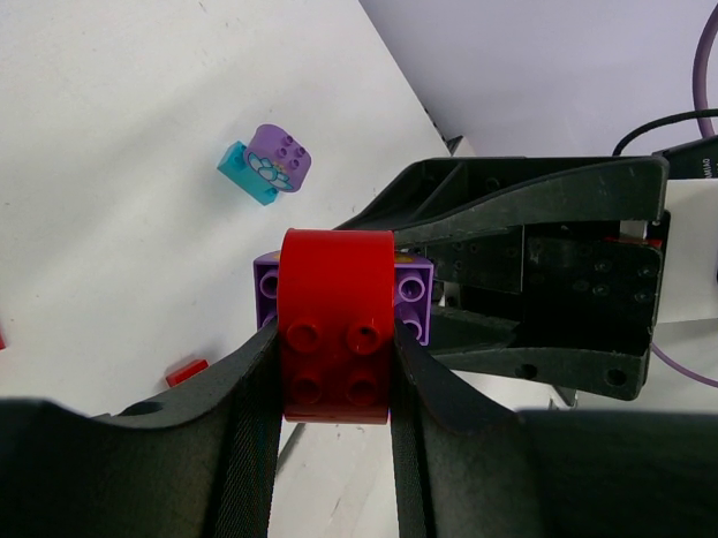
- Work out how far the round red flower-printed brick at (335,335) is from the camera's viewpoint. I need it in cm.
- roughly 12.2 cm
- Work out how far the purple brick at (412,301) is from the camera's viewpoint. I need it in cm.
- roughly 14.9 cm
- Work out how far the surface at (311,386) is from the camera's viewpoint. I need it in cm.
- roughly 12.5 cm
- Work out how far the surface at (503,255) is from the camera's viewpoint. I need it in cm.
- roughly 19.8 cm
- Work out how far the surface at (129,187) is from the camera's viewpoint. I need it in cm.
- roughly 38.7 cm
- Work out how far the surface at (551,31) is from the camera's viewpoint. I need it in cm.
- roughly 62.7 cm
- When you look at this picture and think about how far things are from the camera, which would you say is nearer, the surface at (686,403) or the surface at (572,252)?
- the surface at (572,252)
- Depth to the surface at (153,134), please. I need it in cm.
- roughly 41.0 cm
